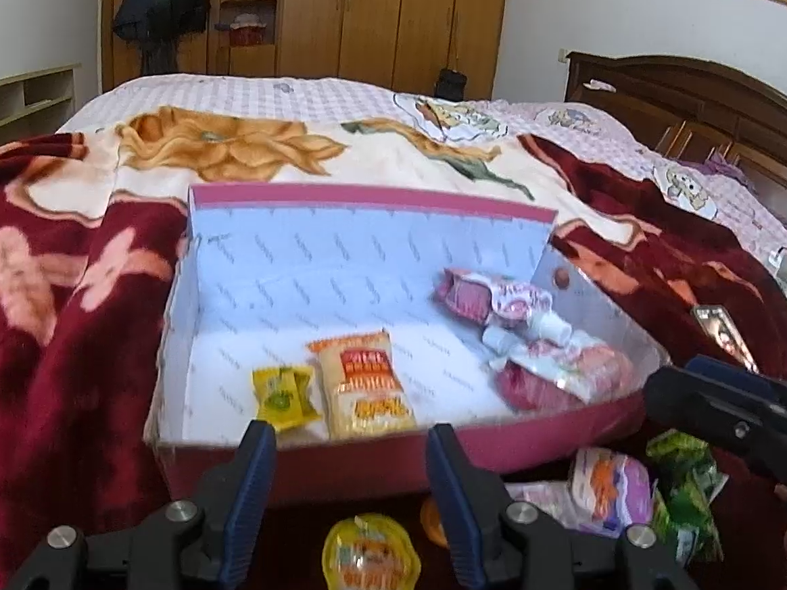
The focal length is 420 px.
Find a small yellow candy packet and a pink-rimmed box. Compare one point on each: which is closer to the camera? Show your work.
Small yellow candy packet: at (280, 387), depth ~ 20.1 cm
Pink-rimmed box: at (280, 268), depth ~ 28.0 cm
Comparison: 20.1 < 28.0
Answer: small yellow candy packet
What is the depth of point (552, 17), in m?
1.821
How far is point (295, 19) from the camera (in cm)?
215.7
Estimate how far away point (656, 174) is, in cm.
86.5
